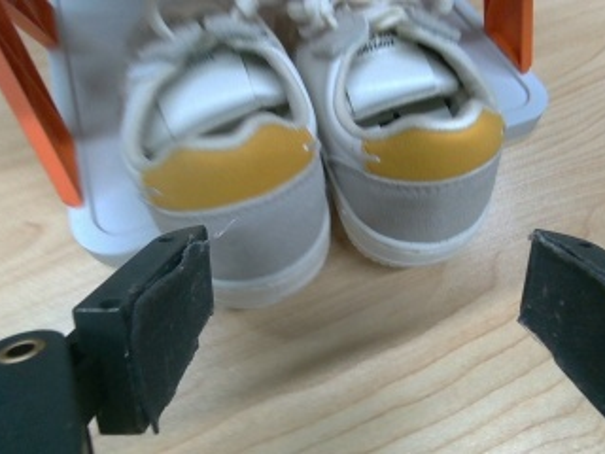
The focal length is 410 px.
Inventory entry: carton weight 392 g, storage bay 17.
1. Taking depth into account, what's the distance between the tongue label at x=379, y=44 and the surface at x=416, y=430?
5.6 in
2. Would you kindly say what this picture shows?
It shows a gripper's close-up view of a pair of small shoes on a rack with orange supports.
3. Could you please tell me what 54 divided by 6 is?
54 divided by 6 is 9.
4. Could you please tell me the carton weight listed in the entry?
392 g
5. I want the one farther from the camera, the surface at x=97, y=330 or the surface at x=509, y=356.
The surface at x=509, y=356
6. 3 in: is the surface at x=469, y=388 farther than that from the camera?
Yes
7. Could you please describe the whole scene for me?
A pair of small white shoes with grey and yellow heels sits partly on a pale rack with orange supports, with the heels facing the camera. The rack stands on a light wood-grain surface. Dark gripper fingers reach in from the left and right edges of the view.
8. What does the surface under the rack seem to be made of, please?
It seems to be made of light-coloured wood or a wood-look laminate.
